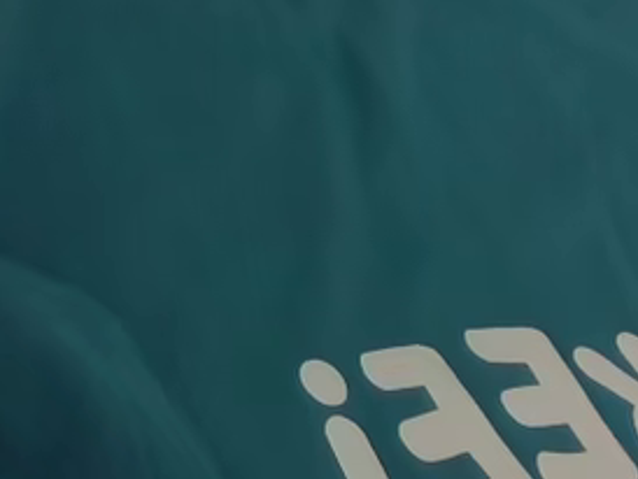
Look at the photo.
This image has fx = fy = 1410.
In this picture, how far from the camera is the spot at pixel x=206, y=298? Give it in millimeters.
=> 347 mm.
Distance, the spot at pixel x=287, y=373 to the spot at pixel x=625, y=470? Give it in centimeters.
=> Estimated: 9.9 cm.
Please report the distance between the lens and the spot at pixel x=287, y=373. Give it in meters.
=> Looks like 0.343 m.
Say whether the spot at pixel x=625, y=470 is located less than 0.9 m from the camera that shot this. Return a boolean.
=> True
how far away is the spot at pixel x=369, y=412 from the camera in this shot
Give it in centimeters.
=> Close to 34.8 cm.
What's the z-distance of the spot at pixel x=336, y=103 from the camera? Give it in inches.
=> The depth is 17.1 in.
